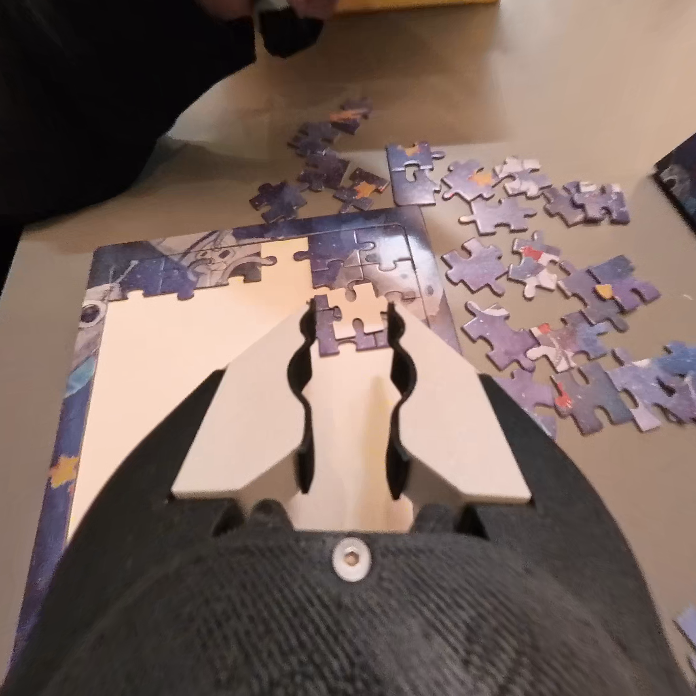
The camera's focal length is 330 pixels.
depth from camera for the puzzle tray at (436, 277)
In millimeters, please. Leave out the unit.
193
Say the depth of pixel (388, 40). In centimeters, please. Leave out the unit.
27.8
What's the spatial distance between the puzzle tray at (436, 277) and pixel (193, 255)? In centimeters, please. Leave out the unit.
15.3
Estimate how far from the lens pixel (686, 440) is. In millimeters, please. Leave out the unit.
157
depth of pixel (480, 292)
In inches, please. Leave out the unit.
7.5
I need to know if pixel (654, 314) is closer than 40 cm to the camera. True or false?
true
